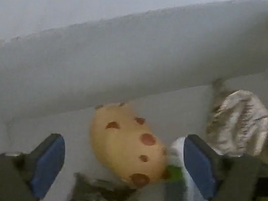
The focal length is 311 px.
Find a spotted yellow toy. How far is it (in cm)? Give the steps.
Location: (128, 147)
Opposite edges: (107, 168), (146, 123)
Size in pixels = sqrt((146 - 107)^2 + (168 - 123)^2) = 60 px
Real size ≈ 4.6 cm
Distance = focal length * real size / size in pixels = 311 * 4.6 / 60 = 23.8 cm
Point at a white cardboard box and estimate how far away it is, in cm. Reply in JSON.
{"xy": [91, 51], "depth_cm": 23.5}
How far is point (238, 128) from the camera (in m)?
0.222
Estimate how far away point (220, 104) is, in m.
0.227
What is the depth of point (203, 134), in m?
0.274
